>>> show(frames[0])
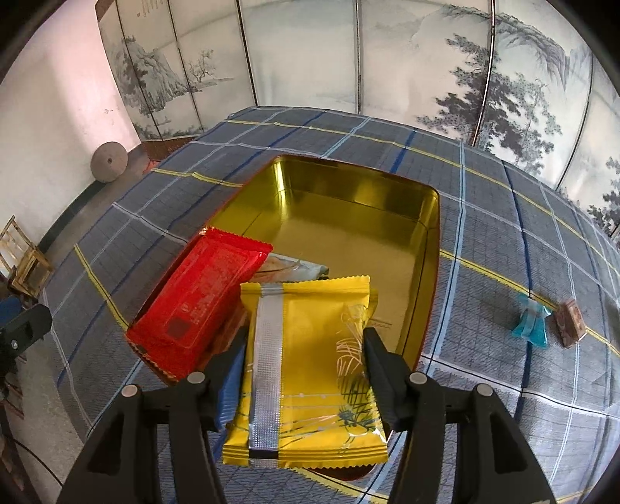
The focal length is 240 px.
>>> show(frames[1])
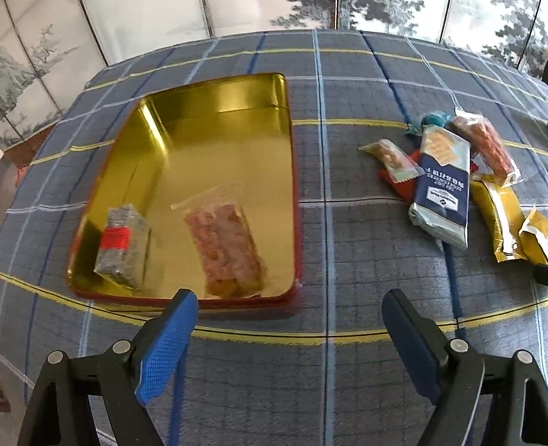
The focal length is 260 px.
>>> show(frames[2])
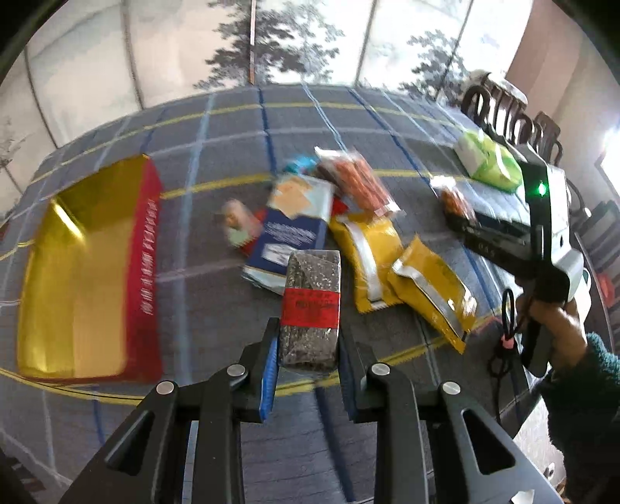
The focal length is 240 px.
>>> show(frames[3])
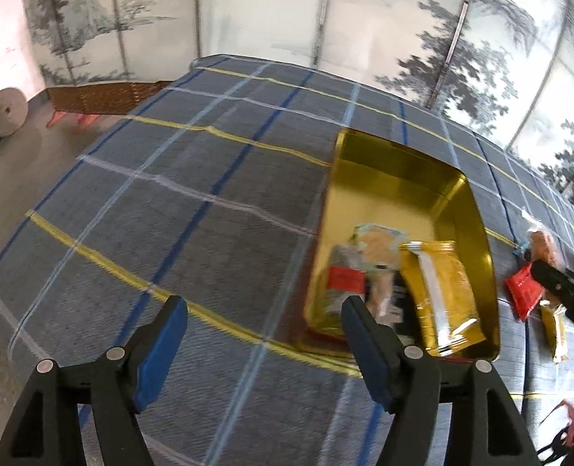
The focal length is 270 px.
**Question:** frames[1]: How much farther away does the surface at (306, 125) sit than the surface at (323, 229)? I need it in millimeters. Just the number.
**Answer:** 65

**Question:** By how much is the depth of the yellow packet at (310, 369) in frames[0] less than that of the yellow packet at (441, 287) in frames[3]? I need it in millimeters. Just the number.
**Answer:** 86

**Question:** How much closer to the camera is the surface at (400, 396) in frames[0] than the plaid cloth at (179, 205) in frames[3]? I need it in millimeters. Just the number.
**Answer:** 179

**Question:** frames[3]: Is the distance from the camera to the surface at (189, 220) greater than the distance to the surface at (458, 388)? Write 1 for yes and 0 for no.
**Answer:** 1

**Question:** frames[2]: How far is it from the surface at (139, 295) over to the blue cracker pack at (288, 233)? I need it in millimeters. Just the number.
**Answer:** 130

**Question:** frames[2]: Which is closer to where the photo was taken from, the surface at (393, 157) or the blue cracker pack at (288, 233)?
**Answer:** blue cracker pack at (288, 233)

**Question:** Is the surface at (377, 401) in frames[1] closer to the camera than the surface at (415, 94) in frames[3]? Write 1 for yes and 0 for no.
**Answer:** 1

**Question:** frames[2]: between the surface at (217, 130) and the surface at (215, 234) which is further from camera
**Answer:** surface at (217, 130)

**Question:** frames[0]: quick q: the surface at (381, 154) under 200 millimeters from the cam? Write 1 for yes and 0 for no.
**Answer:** 0

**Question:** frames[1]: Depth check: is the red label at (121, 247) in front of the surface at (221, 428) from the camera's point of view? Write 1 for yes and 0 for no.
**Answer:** 0

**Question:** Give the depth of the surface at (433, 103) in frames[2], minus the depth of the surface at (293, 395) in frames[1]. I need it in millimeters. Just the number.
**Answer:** 378

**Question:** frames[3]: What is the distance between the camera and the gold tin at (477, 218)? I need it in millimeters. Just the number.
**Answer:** 235

